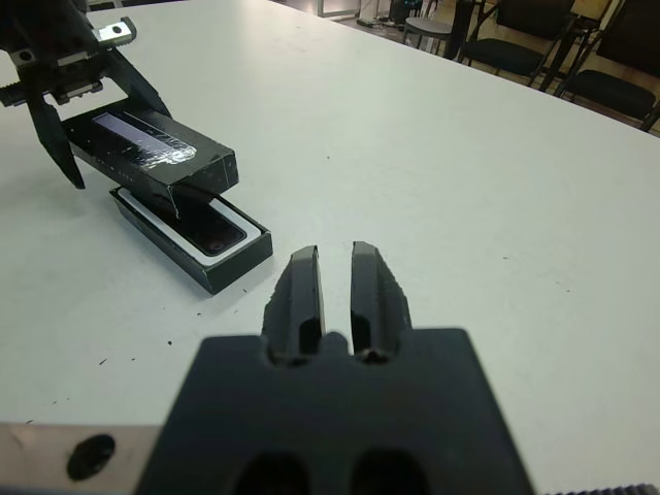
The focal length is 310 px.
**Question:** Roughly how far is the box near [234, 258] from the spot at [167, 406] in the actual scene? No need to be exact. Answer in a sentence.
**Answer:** A string stretched from the box near [234, 258] to the spot at [167, 406] would measure 0.08 m.

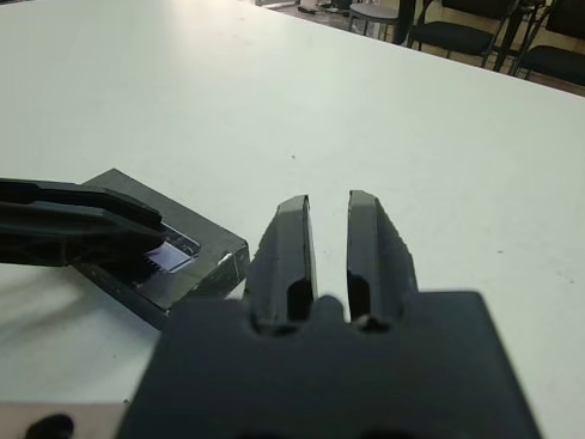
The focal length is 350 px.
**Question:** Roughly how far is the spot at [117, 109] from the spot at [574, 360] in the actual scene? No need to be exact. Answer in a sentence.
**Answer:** A string stretched from the spot at [117, 109] to the spot at [574, 360] would measure 0.42 m.

